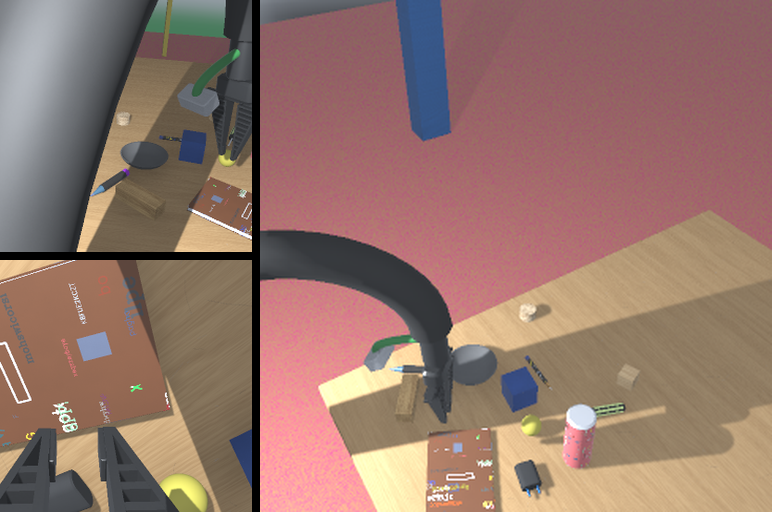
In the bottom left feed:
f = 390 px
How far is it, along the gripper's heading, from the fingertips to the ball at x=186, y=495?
89 millimetres along the approach axis.

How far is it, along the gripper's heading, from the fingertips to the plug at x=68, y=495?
105 millimetres along the approach axis.

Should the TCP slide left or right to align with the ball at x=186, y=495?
Right, that's it.

